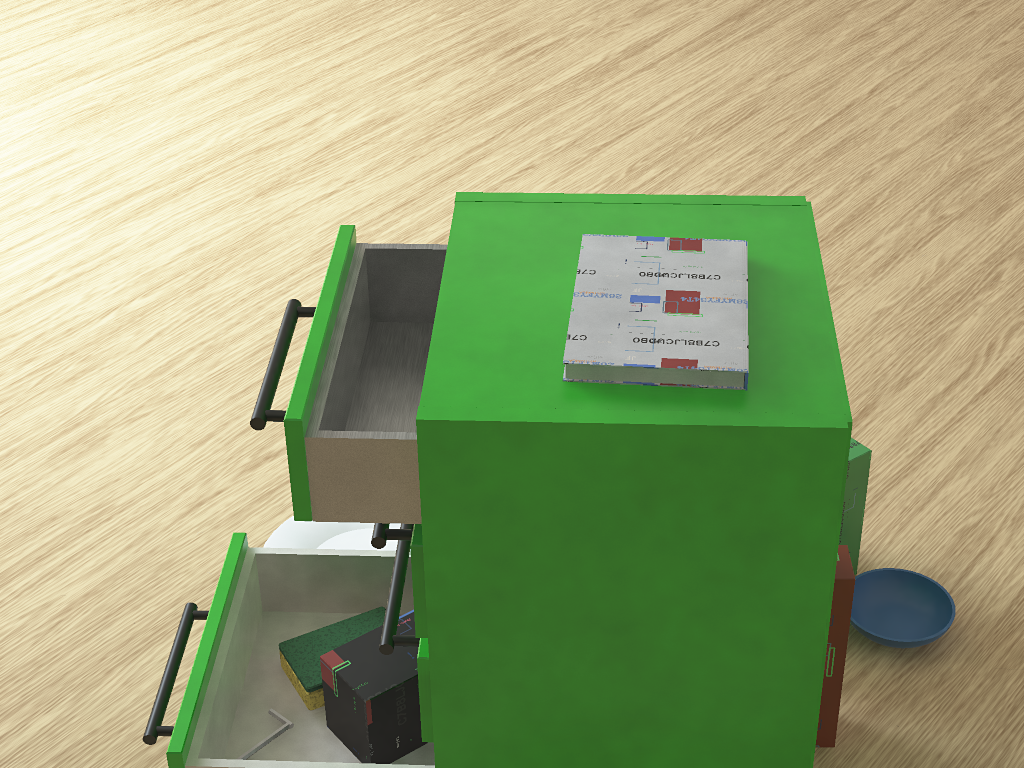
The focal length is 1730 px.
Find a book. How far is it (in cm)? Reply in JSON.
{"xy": [659, 313], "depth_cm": 115.1}
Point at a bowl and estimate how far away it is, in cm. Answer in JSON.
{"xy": [900, 608], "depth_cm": 169.9}
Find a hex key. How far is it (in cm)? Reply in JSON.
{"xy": [270, 736], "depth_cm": 140.1}
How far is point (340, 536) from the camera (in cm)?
180.6
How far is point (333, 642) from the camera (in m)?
1.460
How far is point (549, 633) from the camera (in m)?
1.167
